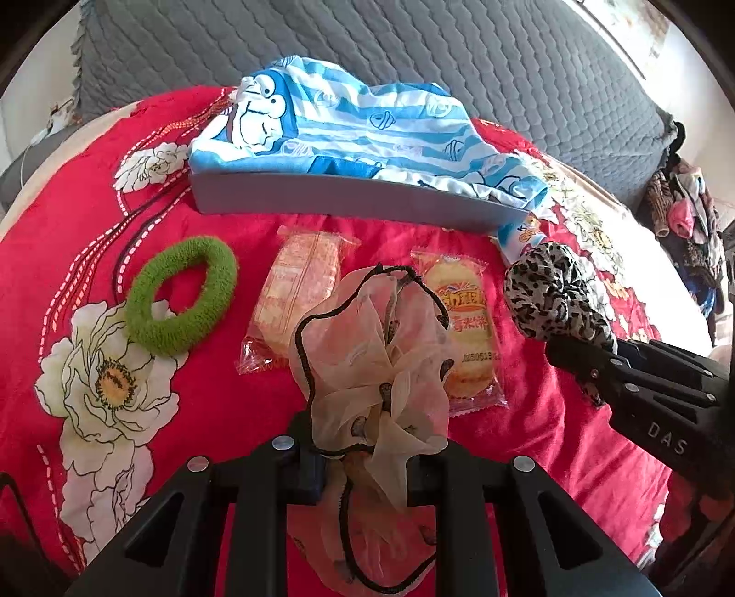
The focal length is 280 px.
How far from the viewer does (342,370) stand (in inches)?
3.40

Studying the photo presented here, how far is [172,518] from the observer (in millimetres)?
46

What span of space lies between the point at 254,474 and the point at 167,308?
13.4 cm

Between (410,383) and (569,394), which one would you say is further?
(569,394)

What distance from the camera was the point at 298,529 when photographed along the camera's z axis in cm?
6.7

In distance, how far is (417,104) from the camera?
0.292 m

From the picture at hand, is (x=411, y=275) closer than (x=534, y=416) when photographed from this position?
Yes

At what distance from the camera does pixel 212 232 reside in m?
0.187

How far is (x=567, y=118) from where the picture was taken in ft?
1.695

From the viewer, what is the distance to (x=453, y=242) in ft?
0.737

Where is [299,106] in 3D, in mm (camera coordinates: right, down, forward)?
(-82, -268, 286)

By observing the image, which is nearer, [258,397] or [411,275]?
[411,275]

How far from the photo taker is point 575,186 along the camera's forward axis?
358 millimetres

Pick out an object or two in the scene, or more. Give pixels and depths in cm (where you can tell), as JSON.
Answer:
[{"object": "grey tray", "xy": [348, 202], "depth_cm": 20.9}, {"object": "sheer beige scrunchie", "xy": [381, 368], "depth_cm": 8.5}, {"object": "blue striped Doraemon cloth", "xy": [348, 124], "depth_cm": 31.6}, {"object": "green scrunchie", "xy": [181, 296], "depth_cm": 15.3}, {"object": "red floral bedspread", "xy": [91, 413]}]

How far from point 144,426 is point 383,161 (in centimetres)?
30.7

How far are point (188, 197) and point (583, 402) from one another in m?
0.362

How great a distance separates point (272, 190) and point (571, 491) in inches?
11.90

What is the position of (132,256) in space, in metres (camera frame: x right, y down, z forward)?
(-0.172, -0.043, 0.156)
